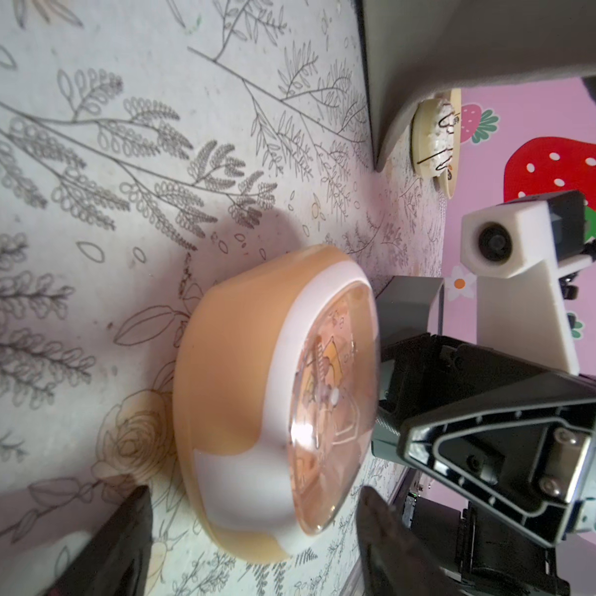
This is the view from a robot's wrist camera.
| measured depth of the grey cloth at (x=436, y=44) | 19.7 cm. |
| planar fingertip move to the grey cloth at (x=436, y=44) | Right by 10.6 cm, then up by 13.0 cm. |
